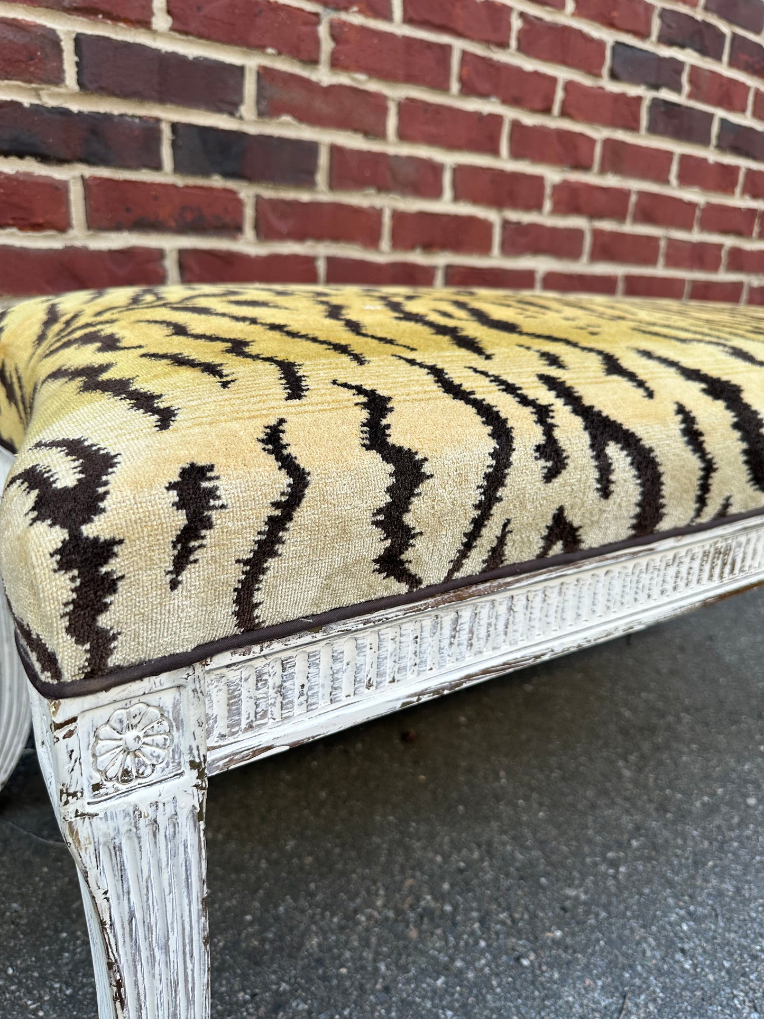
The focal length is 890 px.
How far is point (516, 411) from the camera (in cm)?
53.3
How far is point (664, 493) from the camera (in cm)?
57.6
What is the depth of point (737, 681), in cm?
108.2
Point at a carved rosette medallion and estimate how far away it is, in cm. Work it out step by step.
Pixel: (132, 744)
Endpoints: (100, 773), (164, 713)
Span in the image = √((164 − 100)² + (773 − 713)²) = 88 px
Real span ≈ 4.5 cm
Distance from the camera = focal length × real span / span in the image = 890 × 4.5 / 88 = 45.5 cm
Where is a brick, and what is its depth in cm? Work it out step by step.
Pixel: (156, 75)
Endpoints: (79, 59), (241, 92)
Span in the image = √((241 − 79)² + (92 − 59)²) = 165 px
Real span ≈ 18.5 cm
Distance from the camera = focal length × real span / span in the image = 890 × 18.5 / 165 = 99.8 cm
